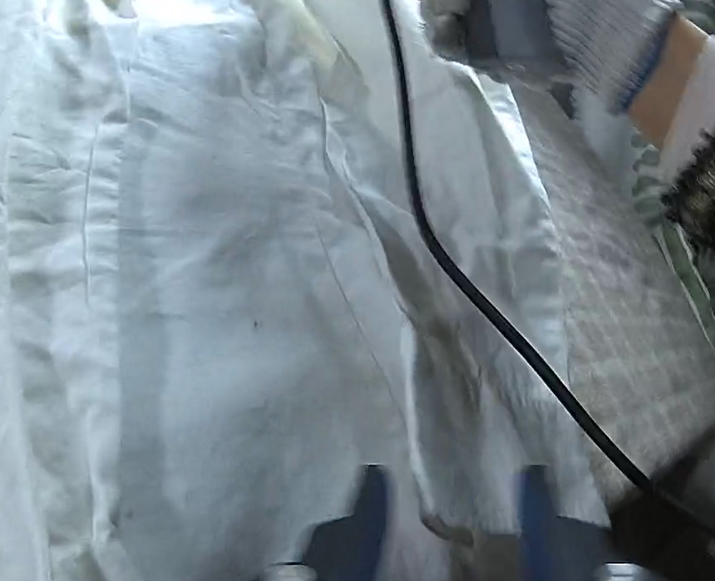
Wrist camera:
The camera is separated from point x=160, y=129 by 19.8 centimetres.
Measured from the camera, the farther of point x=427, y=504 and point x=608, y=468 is point x=608, y=468.
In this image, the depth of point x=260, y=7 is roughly 29.9 centimetres.
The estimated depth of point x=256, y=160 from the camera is 22.1 centimetres.
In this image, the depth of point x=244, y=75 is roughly 25.1 centimetres.
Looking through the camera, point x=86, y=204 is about 15.8 centimetres away.
